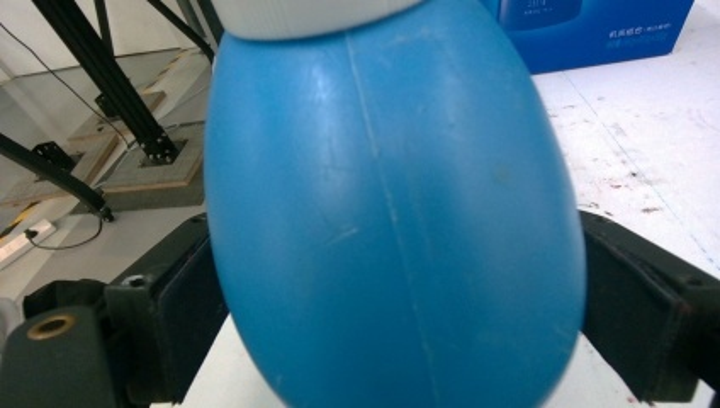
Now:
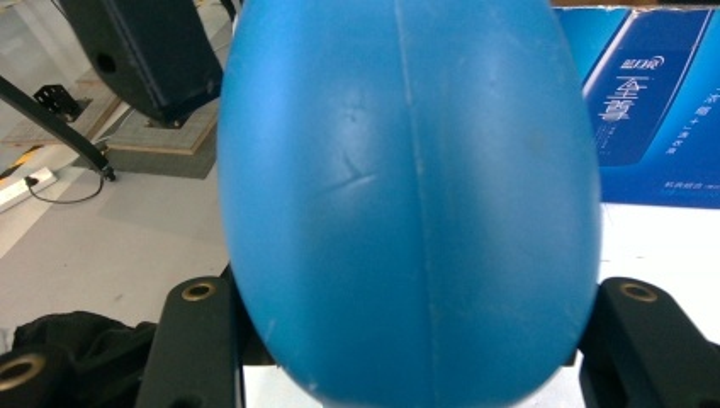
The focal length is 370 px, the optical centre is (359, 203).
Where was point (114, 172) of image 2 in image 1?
[112, 213]
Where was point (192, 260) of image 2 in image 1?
hidden
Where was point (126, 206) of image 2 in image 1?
[127, 241]
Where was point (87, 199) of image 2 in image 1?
[88, 242]
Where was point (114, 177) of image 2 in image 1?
[112, 218]
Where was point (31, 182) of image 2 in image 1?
[31, 235]
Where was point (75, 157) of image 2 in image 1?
[73, 205]
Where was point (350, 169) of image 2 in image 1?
moved
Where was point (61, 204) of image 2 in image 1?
[63, 250]
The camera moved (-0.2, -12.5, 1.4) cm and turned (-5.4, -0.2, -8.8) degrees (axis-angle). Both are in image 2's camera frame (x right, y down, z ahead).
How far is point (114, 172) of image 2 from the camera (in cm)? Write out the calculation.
Same point in image 1: (112, 213)
Lens distortion: small
Without the rotation = (112, 213) rotated by (5.4, 0.2, 8.8) degrees = (116, 140)
Disparity in y = 140 − 172 = -32 px
Pixels from centre = 140 − 203 = -63 px
Depth = (focal length × move down − pixels from centre × move ahead) / disparity = (370 × (-12.5) − (-63) × 1.4) / (-32) = (-4625 − (-88.2)) / (-32) = -4536.8 / (-32) = 141.8 cm
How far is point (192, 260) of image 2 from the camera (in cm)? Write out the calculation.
Same point in image 1: hidden, so can't triangulate
Estimated depth ≈ 112.1 cm
